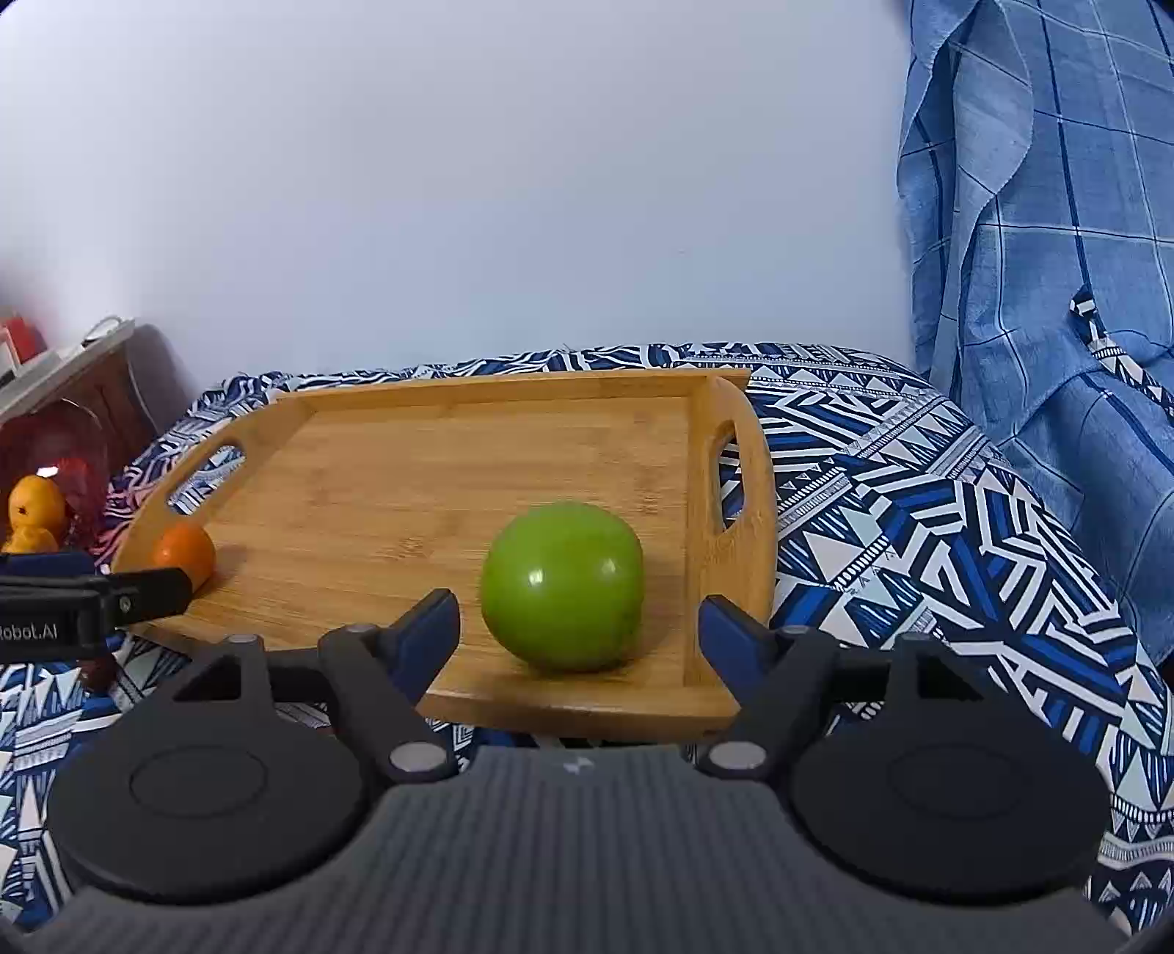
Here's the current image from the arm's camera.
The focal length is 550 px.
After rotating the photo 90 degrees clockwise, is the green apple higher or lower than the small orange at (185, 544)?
Lower
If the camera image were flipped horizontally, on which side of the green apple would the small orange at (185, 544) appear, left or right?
Right
